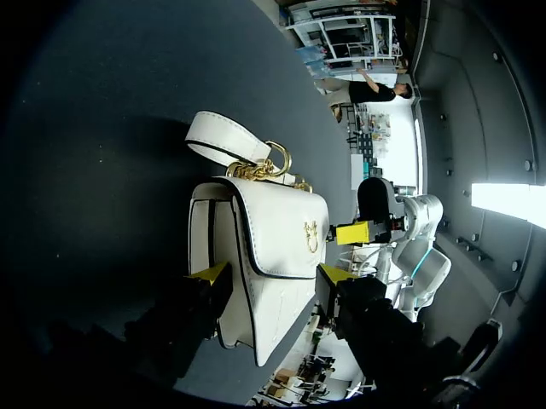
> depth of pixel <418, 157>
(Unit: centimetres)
400.0 cm
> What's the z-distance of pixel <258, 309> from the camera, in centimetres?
10.6 cm
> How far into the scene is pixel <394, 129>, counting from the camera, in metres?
4.194 m
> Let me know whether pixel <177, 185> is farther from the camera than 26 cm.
no
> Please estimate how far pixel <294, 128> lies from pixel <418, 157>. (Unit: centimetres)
584.9 cm
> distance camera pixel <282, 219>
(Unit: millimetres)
136 mm
